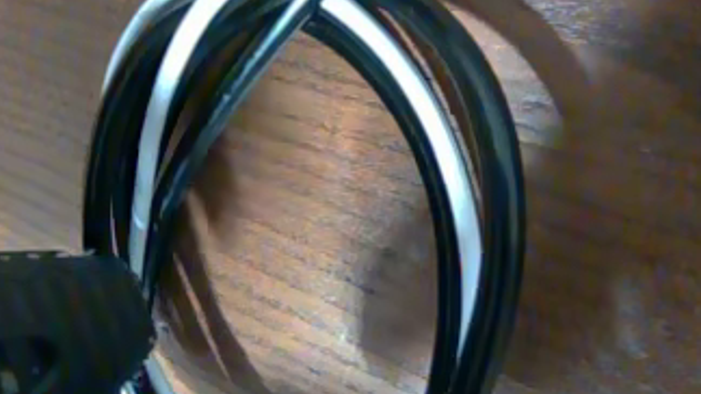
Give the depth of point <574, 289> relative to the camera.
0.090 m
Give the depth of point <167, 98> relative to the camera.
0.106 m
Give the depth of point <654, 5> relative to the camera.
0.080 m
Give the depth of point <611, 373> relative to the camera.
0.090 m
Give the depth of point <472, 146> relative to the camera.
0.091 m
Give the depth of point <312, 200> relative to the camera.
0.106 m
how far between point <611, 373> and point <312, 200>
0.048 m
